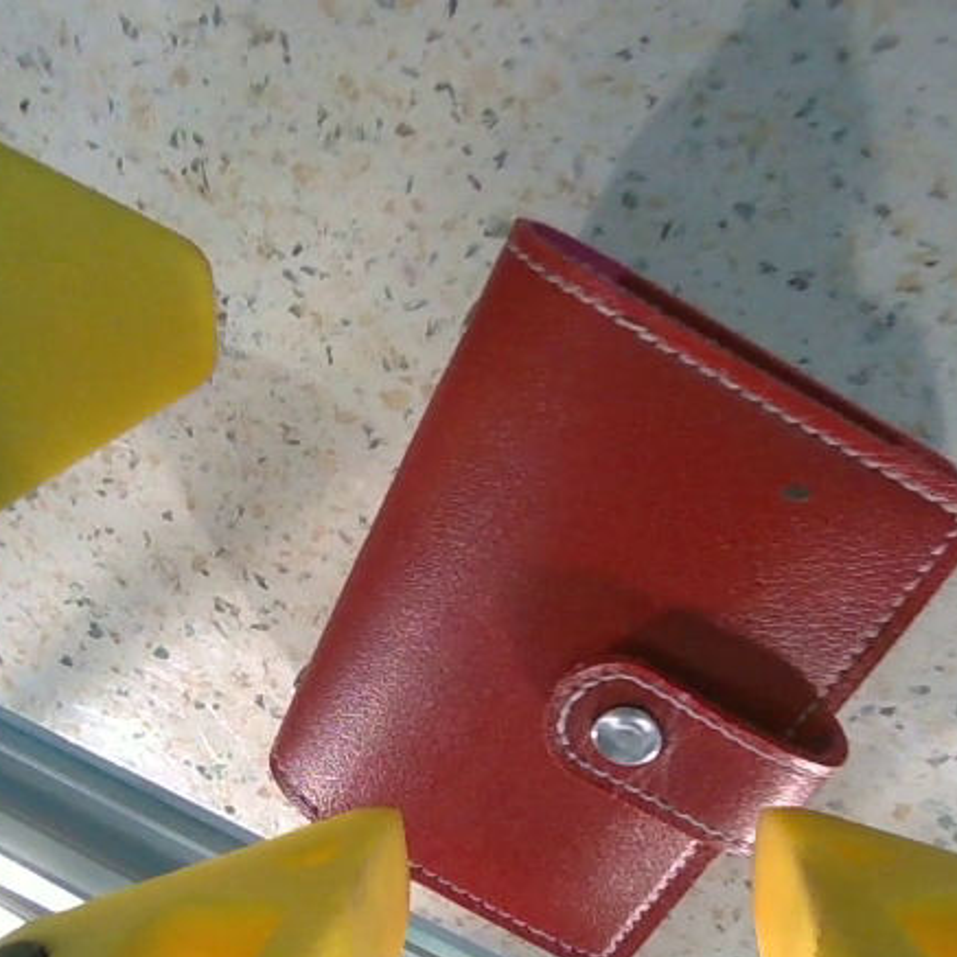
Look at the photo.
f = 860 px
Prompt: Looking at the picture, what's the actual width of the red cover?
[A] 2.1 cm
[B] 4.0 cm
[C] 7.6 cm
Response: C

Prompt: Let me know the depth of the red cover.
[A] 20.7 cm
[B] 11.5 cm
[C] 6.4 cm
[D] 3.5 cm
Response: B

